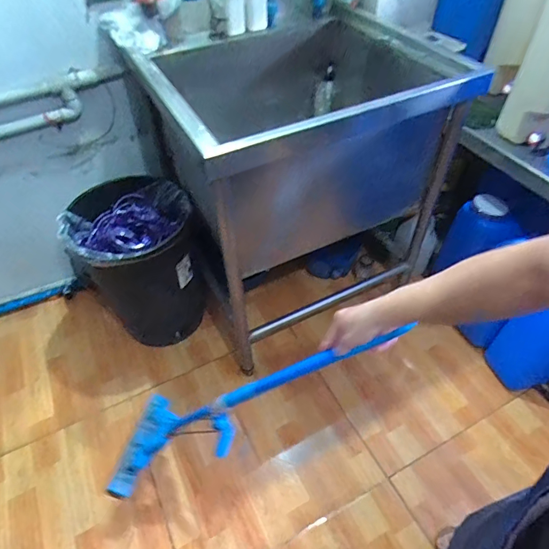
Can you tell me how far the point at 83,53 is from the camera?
1224 millimetres

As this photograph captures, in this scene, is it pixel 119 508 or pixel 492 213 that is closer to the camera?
pixel 119 508

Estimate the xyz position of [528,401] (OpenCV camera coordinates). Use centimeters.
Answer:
(89.8, 44.9, 141.2)

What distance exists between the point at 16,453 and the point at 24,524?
0.766 ft

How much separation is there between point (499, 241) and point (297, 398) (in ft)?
3.002

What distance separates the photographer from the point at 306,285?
1.850m

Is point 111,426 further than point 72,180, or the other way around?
point 72,180

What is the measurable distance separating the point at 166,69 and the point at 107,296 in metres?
0.778

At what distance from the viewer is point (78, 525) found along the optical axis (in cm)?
118.6

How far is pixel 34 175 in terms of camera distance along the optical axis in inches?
57.52

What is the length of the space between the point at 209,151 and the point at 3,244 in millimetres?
1225

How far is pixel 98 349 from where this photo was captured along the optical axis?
160.1 centimetres

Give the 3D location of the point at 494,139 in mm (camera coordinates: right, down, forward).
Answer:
(712, -437, 1303)

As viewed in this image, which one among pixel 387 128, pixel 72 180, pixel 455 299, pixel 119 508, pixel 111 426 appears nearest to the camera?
pixel 455 299

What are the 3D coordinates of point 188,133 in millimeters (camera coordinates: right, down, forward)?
(-167, -272, 798)

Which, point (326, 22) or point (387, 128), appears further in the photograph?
point (326, 22)

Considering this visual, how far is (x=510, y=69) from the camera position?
133.7 centimetres

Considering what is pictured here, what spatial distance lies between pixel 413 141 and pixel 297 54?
0.528 m

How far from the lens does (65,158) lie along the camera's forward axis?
146.5 cm

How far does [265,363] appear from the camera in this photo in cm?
154.5

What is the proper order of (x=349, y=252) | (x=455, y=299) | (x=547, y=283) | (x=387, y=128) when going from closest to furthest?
(x=547, y=283), (x=455, y=299), (x=387, y=128), (x=349, y=252)

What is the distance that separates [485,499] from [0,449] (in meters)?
1.537

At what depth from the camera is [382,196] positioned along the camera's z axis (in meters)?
1.367
